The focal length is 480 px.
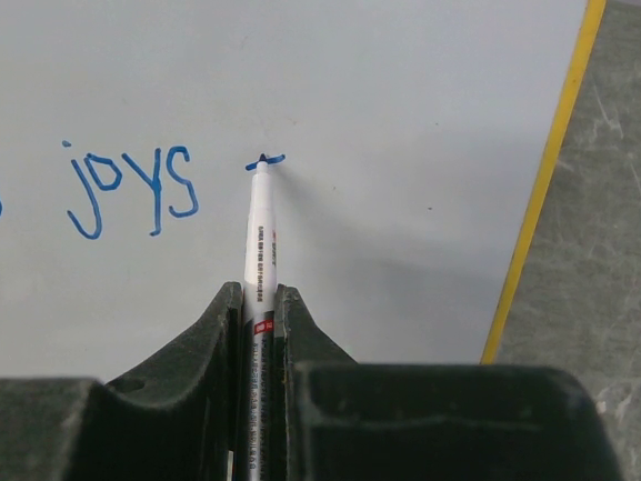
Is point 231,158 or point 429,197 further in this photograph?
point 429,197

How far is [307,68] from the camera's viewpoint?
0.18 meters

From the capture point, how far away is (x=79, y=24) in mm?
159

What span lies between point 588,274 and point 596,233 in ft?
0.12

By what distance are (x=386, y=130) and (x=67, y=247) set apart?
0.488ft

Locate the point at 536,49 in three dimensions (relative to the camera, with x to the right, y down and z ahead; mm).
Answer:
(79, -70, 182)

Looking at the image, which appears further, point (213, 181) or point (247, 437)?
point (213, 181)

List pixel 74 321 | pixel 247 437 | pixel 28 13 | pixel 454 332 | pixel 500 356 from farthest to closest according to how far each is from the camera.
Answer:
pixel 500 356, pixel 454 332, pixel 74 321, pixel 28 13, pixel 247 437

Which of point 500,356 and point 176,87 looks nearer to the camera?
point 176,87

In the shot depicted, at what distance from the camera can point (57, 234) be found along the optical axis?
0.20 metres

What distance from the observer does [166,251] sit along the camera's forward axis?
216 mm

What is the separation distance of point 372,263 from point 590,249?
25.2 cm

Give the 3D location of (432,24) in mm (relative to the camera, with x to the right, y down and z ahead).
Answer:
(39, -76, 173)

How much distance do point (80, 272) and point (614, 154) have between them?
428 mm

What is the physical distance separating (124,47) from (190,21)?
0.03 metres

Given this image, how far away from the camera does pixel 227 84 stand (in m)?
0.18

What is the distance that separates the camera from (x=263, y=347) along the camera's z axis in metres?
0.12

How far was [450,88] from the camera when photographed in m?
0.19

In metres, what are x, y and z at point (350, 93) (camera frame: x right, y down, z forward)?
(0.011, -0.055, 0.183)

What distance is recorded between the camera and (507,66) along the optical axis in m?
0.18

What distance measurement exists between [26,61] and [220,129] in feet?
0.24

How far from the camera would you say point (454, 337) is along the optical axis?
0.877 ft

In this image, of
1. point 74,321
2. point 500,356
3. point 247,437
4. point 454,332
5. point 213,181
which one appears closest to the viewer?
point 247,437
